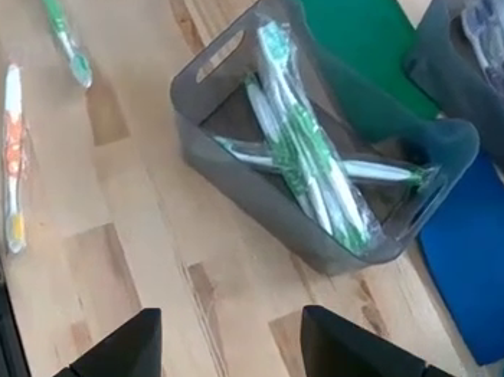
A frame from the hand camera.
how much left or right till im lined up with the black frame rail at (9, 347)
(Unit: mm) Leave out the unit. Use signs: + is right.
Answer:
-152
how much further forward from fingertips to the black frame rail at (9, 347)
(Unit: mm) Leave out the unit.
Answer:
209
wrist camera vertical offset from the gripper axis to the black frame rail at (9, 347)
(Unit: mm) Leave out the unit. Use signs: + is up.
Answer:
-144
